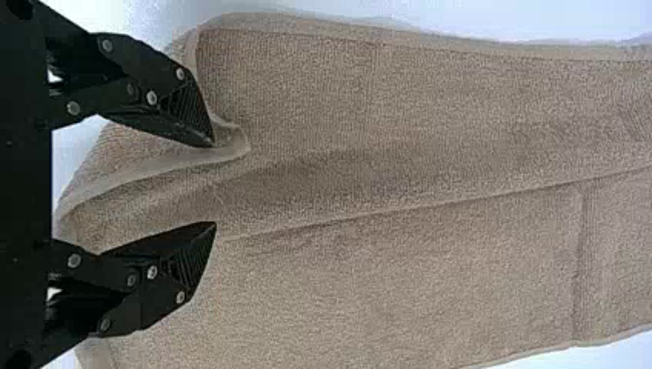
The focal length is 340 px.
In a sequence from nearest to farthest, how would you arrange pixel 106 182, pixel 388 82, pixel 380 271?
1. pixel 106 182
2. pixel 388 82
3. pixel 380 271

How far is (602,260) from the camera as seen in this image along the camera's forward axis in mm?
286

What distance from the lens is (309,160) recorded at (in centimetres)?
23.1

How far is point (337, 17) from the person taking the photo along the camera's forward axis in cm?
21.0

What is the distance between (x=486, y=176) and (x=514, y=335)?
15.7cm

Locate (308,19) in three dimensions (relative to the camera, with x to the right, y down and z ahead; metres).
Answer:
(-0.014, -0.103, 0.208)

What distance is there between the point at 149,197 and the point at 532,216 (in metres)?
0.283

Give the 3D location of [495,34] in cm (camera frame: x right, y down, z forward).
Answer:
(11.3, -10.2, 22.7)

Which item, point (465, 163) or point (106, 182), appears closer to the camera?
point (106, 182)

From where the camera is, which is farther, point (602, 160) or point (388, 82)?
point (602, 160)

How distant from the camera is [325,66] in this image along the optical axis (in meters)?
0.216

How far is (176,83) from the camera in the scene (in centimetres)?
15.2

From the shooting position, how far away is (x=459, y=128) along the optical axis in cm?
24.2

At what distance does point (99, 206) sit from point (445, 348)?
0.285 m

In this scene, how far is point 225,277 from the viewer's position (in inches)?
9.32

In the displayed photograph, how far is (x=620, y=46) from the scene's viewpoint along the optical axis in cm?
24.4

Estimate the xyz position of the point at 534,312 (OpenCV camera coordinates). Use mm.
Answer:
(179, 114, 291)

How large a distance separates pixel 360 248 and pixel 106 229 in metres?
0.171

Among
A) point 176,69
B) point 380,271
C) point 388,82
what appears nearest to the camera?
point 176,69

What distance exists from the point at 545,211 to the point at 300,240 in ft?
0.645

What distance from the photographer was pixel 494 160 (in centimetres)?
24.6

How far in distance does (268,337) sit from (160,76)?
201 millimetres
